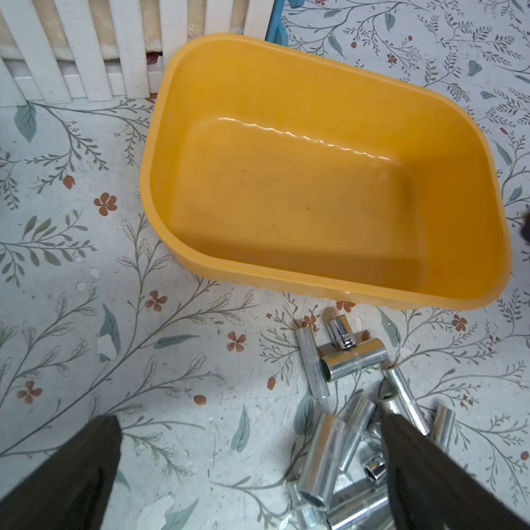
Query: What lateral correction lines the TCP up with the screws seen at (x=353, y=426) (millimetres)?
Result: 65 right
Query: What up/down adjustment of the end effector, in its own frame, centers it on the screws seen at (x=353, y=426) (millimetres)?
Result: 98 down
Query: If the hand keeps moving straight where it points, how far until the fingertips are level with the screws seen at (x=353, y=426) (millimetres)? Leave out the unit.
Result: 72
